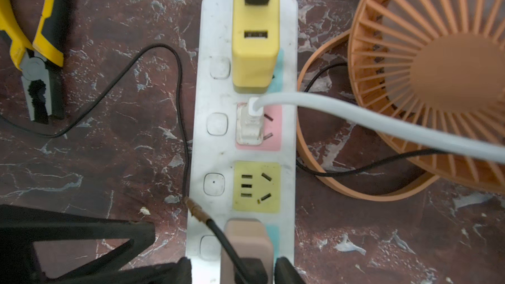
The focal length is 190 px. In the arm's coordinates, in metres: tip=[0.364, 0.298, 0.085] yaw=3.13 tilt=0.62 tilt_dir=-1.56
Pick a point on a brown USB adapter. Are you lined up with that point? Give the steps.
Brown USB adapter: pixel (245, 246)
Where the gripper would land, going straight down: (233, 267)
Error right in the picture ≈ 0.006 m
Error up in the picture ≈ 0.010 m
Picture right, in the arm's axes = (cos(yaw), sin(yaw)) = (cos(3.13), sin(3.13)) = (-1.000, 0.012)
Picture up, in the arm's axes = (-sin(yaw), cos(yaw)) = (-0.012, -1.000)
Move = error right * picture right + error up * picture up = 0.006 * (-1.000, 0.012) + 0.010 * (-0.012, -1.000) = (-0.006, -0.010) m
New position = tip + move = (0.364, 0.298) + (-0.006, -0.010) = (0.358, 0.288) m
Distance to move = sqrt((-0.006)^2 + (-0.010)^2) = 0.012 m
Lined up (within 0.02 m)? 0.012 < 0.02, so yes
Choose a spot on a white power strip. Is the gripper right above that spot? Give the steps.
White power strip: pixel (199, 156)
Where the gripper would land, going straight down: (233, 267)
Error right in the picture ≈ -0.026 m
Error up in the picture ≈ 0.059 m
Picture right, in the arm's axes = (cos(yaw), sin(yaw)) = (cos(3.13), sin(3.13)) = (-1.000, 0.012)
Picture up, in the arm's axes = (-sin(yaw), cos(yaw)) = (-0.012, -1.000)
Move = error right * picture right + error up * picture up = -0.026 * (-1.000, 0.012) + 0.059 * (-0.012, -1.000) = (0.025, -0.059) m
New position = tip + move = (0.364, 0.298) + (0.025, -0.059) = (0.389, 0.239) m
Distance to move = sqrt(0.025^2 + (-0.059)^2) = 0.064 m
Lined up (within 0.02 m)? 0.064 >= 0.02, so no
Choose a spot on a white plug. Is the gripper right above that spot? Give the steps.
White plug: pixel (251, 124)
Where the gripper would land, going straight down: (233, 267)
Error right in the picture ≈ 0.011 m
Error up in the picture ≈ 0.074 m
Picture right, in the arm's axes = (cos(yaw), sin(yaw)) = (cos(3.13), sin(3.13)) = (-1.000, 0.012)
Picture up, in the arm's axes = (-sin(yaw), cos(yaw)) = (-0.012, -1.000)
Move = error right * picture right + error up * picture up = 0.011 * (-1.000, 0.012) + 0.074 * (-0.012, -1.000) = (-0.012, -0.074) m
New position = tip + move = (0.364, 0.298) + (-0.012, -0.074) = (0.352, 0.224) m
Distance to move = sqrt((-0.012)^2 + (-0.074)^2) = 0.075 m
Lined up (within 0.02 m)? 0.075 >= 0.02, so no
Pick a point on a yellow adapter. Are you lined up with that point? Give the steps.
Yellow adapter: pixel (254, 52)
Where the gripper would land, going straight down: (233, 267)
Error right in the picture ≈ 0.011 m
Error up in the picture ≈ 0.103 m
Picture right, in the arm's axes = (cos(yaw), sin(yaw)) = (cos(3.13), sin(3.13)) = (-1.000, 0.012)
Picture up, in the arm's axes = (-sin(yaw), cos(yaw)) = (-0.012, -1.000)
Move = error right * picture right + error up * picture up = 0.011 * (-1.000, 0.012) + 0.103 * (-0.012, -1.000) = (-0.012, -0.103) m
New position = tip + move = (0.364, 0.298) + (-0.012, -0.103) = (0.352, 0.195) m
Distance to move = sqrt((-0.012)^2 + (-0.103)^2) = 0.104 m
Lined up (within 0.02 m)? 0.104 >= 0.02, so no
